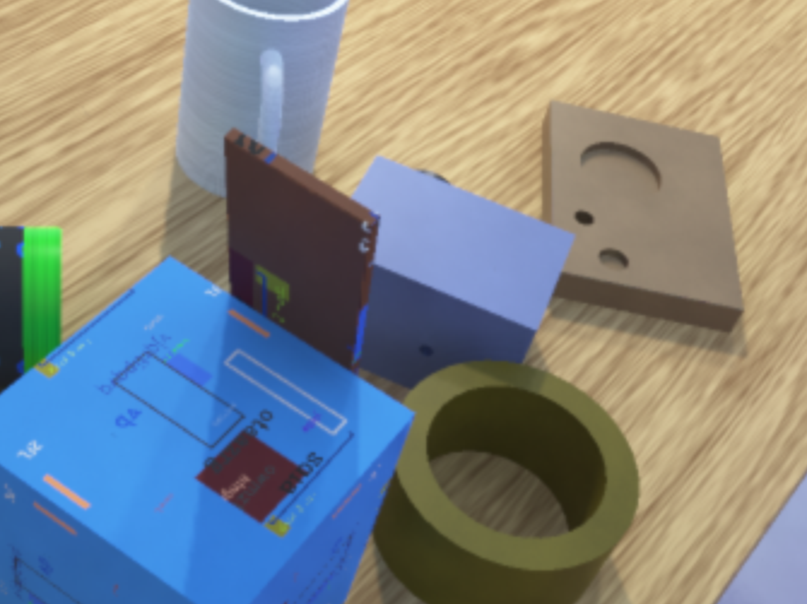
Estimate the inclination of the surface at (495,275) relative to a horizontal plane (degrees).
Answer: 0 deg
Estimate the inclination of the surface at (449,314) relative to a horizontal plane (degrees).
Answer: 90 deg
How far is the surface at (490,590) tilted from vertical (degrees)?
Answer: 0 deg
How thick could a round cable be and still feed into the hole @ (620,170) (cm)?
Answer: 4.7 centimetres
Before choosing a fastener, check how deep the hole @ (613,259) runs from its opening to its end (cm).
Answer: 0.5 centimetres
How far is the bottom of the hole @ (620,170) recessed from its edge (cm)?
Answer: 0.5 centimetres
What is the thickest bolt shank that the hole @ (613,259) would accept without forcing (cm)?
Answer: 1.6 centimetres
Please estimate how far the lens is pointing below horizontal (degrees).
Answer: 45 deg
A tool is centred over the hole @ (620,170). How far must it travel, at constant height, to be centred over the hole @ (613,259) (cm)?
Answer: 7.3 centimetres
